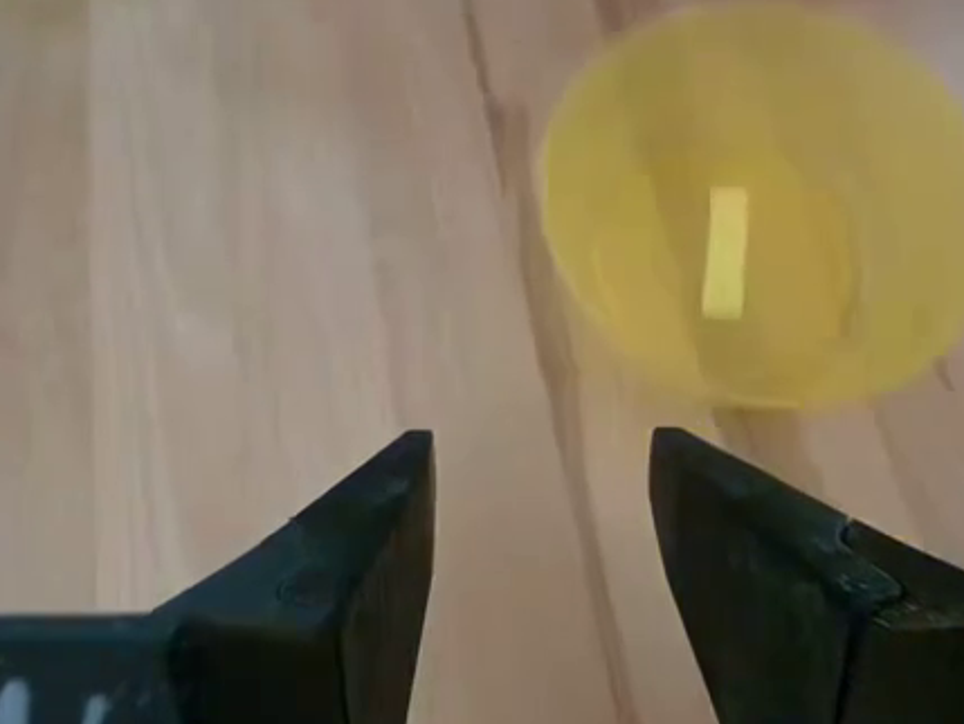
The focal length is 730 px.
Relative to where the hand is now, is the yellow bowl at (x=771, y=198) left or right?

right

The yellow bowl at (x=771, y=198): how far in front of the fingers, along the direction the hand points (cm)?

13.7

